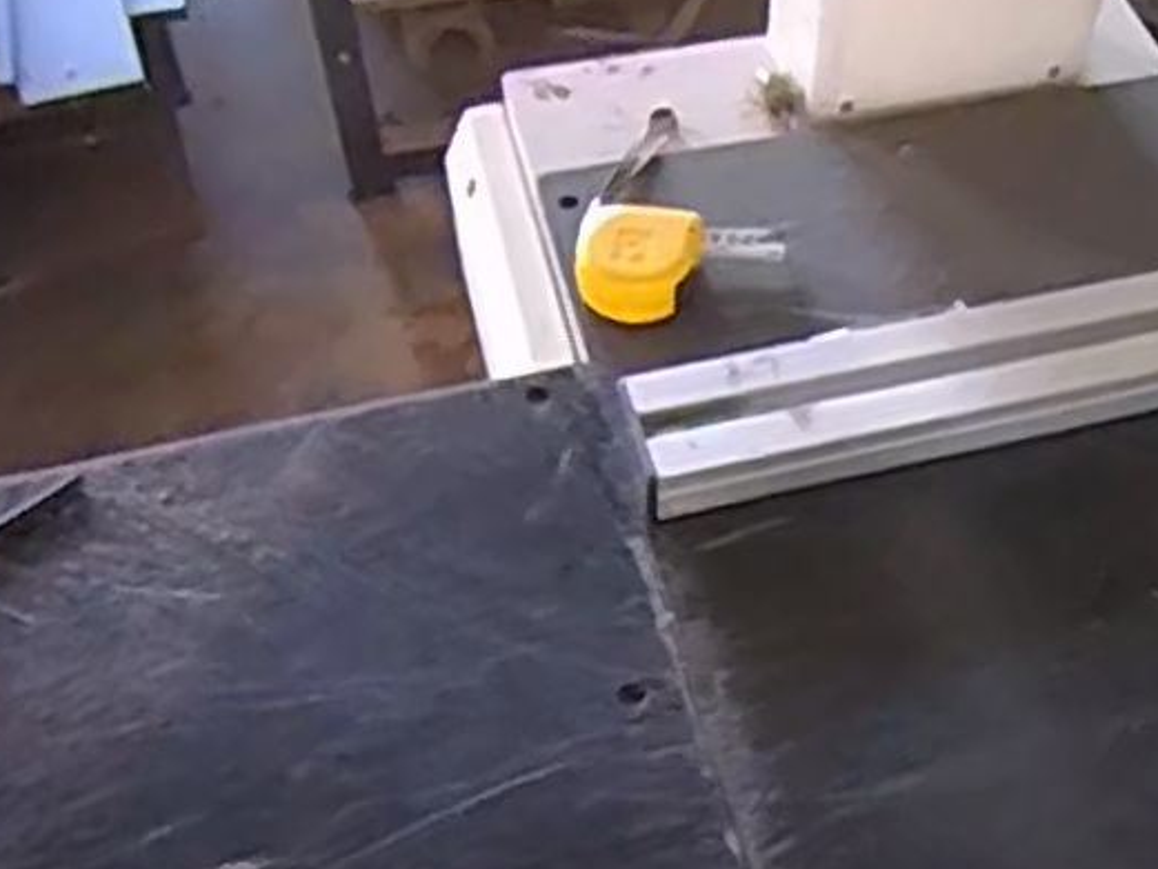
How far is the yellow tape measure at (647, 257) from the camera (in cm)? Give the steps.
Opposite edges: (572, 260), (702, 260)
Physical size ≈ 7.6 cm
Size in pixels = 702 - 572 = 130 px
Focal length ≈ 1490 px
Depth = focal length × physical size / size in pixels = 1490 × 7.6 / 130 = 87.1 cm
